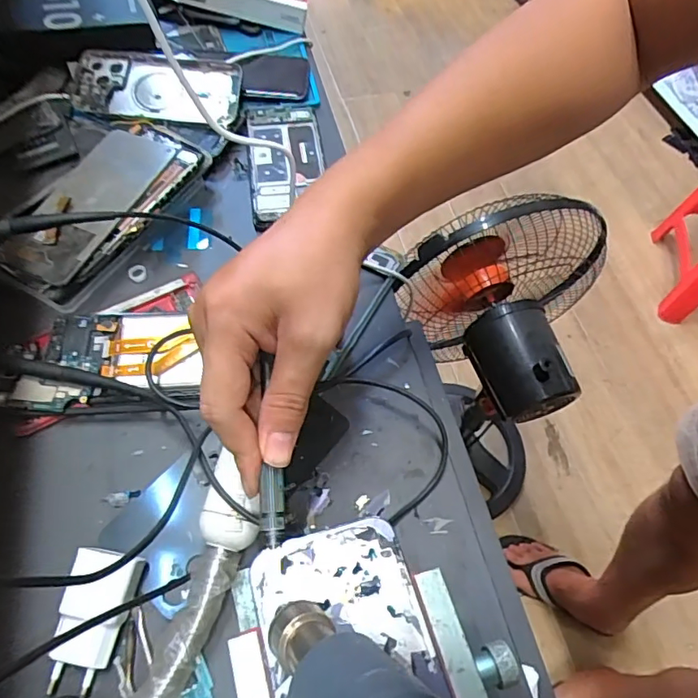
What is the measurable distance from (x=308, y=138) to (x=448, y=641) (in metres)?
0.450

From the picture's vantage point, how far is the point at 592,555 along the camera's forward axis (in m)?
1.043

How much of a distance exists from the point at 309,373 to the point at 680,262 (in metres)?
1.569

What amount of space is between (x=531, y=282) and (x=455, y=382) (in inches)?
18.08

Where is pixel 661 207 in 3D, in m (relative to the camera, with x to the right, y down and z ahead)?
(0.914, -0.415, 1.527)

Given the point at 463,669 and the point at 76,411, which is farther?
the point at 76,411

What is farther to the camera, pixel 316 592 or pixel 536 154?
pixel 536 154

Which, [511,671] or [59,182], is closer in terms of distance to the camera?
[511,671]

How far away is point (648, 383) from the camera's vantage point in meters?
1.262

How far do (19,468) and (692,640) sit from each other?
119.8cm

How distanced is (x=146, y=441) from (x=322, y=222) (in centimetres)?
20.2

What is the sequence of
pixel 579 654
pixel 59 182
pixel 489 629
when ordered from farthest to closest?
pixel 579 654 > pixel 59 182 > pixel 489 629

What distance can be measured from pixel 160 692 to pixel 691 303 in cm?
142.8

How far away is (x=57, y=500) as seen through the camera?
344 millimetres

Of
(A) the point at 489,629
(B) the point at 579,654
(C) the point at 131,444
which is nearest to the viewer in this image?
(A) the point at 489,629

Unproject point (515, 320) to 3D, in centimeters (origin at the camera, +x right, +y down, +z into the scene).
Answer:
(21.9, -3.8, 68.4)

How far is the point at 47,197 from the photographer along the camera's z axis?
0.423m

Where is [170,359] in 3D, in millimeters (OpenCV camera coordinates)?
(-127, 8, 372)

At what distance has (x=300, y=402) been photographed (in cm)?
26.3

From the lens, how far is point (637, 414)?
1.225m

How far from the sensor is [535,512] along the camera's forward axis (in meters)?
1.104

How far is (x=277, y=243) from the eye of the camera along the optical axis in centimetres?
26.2

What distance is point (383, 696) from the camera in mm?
154
